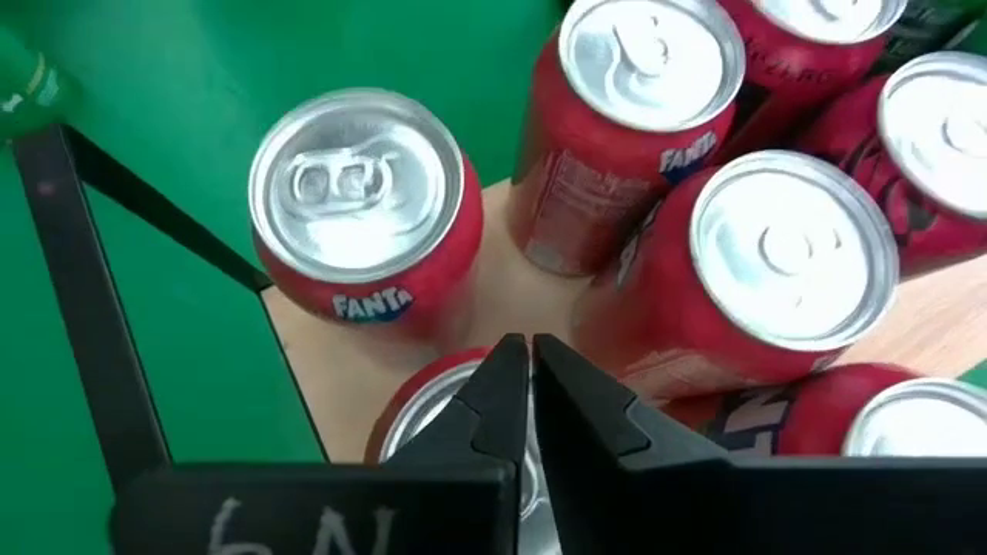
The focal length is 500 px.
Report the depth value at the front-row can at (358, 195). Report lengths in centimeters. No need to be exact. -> 13 centimeters
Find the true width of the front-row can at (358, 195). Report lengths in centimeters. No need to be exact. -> 6 centimeters
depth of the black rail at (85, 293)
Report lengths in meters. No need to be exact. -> 0.10 meters
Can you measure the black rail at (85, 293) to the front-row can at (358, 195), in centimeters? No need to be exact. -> 6 centimeters
